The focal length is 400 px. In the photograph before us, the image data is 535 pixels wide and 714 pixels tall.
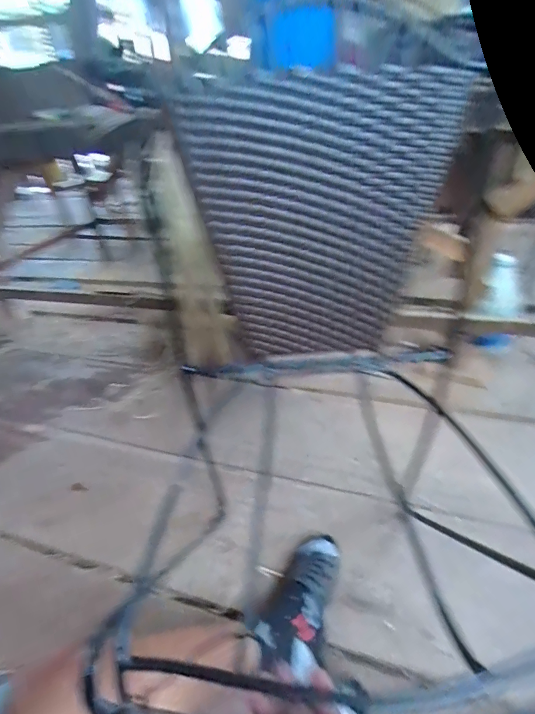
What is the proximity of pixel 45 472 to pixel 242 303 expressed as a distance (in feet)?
2.632

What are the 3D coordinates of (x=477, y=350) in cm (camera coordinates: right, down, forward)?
(59.1, -1.9, 112.5)

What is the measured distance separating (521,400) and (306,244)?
2.913ft

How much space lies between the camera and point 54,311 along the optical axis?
1717 mm

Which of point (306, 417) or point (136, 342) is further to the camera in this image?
point (136, 342)

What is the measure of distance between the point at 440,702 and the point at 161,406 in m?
1.009

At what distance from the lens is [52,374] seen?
4.644ft

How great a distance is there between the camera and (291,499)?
0.911m

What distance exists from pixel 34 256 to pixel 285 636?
234.1 centimetres

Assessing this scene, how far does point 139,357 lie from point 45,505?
571 millimetres

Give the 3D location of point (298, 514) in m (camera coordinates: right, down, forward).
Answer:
(0.068, 0.347, 0.882)

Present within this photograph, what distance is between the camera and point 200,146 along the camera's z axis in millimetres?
463

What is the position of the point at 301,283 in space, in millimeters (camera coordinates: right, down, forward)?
(46, -101, 546)

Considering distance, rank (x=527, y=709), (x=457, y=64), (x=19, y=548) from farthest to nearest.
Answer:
(x=19, y=548) → (x=457, y=64) → (x=527, y=709)

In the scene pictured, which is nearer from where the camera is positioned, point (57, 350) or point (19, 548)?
point (19, 548)

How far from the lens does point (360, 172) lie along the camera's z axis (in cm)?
49.3

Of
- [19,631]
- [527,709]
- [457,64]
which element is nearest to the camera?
[527,709]

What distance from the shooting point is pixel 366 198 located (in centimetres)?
50.6

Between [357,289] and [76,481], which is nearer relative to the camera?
[357,289]

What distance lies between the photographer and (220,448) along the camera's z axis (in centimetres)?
106.9

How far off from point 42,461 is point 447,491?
0.995 m

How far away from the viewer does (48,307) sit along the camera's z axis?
1.746 meters

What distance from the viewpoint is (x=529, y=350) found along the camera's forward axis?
3.687 ft
